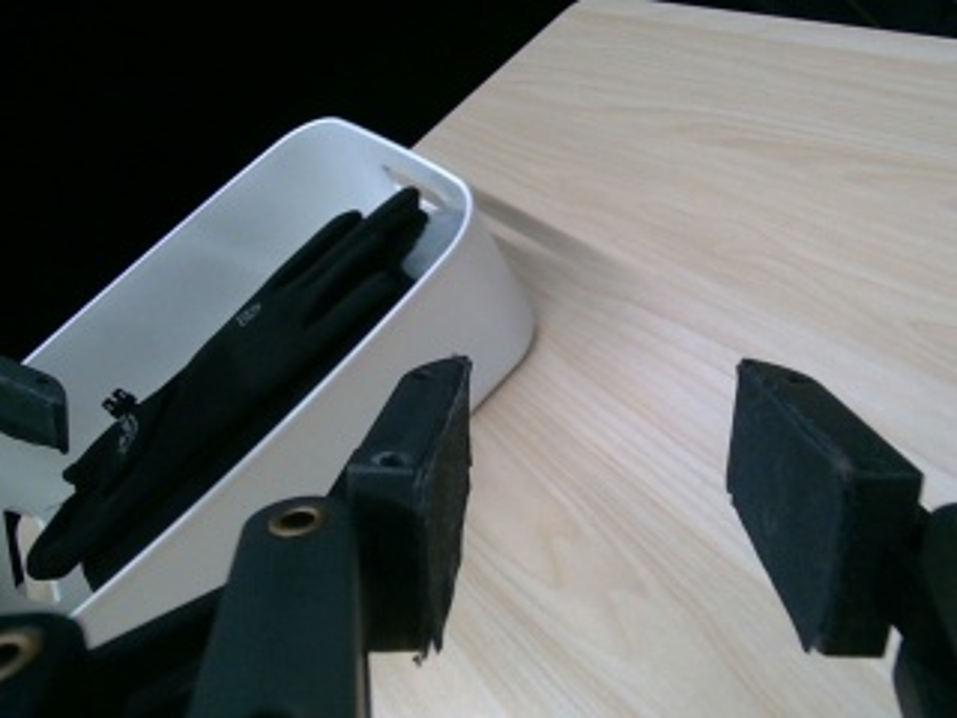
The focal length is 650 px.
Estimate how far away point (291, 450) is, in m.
0.263
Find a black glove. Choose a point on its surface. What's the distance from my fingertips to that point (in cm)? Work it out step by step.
Where the fingertips would meet: pixel (588, 409), depth ~ 11.2 cm
Black glove: pixel (174, 441), depth ~ 25.7 cm
Ahead = object depth - fingertip depth = 25.7 - 11.2 = 14.5 cm
Right of the fingertips ~ -15.3 cm
Down from the fingertips ~ 2.4 cm
Straight-line distance = sqrt(ahead**2 + right**2 + down**2) = sqrt(14.5**2 + (-15.3)**2 + 2.4**2) = 21.2 cm
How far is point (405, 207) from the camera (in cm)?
32.4
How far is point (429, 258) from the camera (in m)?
0.313
